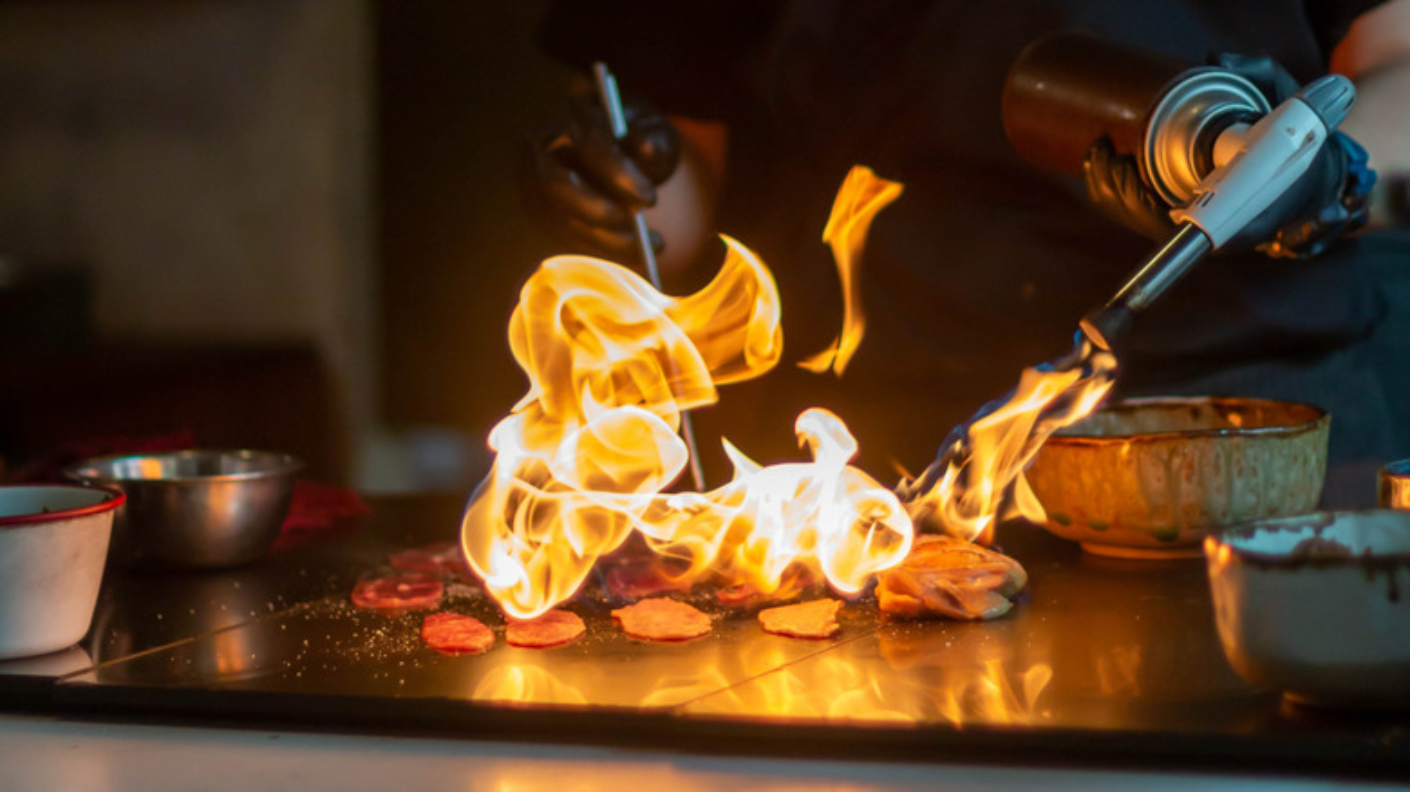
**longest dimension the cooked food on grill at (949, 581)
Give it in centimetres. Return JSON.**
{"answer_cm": 7.6}

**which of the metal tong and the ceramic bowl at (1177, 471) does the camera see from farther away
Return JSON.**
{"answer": "metal tong"}

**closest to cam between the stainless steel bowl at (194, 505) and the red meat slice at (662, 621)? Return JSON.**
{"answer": "red meat slice"}

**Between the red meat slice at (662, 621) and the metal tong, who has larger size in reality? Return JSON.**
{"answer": "metal tong"}

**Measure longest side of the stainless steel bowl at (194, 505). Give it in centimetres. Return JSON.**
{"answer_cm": 12.8}

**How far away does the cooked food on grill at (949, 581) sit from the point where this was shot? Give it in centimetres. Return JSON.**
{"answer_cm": 99.2}

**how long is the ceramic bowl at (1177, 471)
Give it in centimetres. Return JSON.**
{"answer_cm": 15.6}

